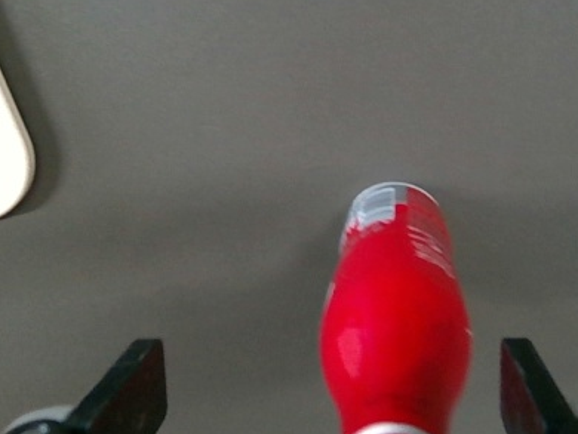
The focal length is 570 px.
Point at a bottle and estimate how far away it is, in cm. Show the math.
Pixel: (393, 334)
Edge pixels: (320, 345), (470, 345)
Apparent size = 470 − 320 = 150 px
Actual size ≈ 4.3 cm
Distance = focal length × actual size / apparent size = 570 × 4.3 / 150 = 16.3 cm
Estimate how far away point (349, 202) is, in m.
0.287
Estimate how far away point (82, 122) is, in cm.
27.9
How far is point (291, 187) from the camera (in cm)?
28.6
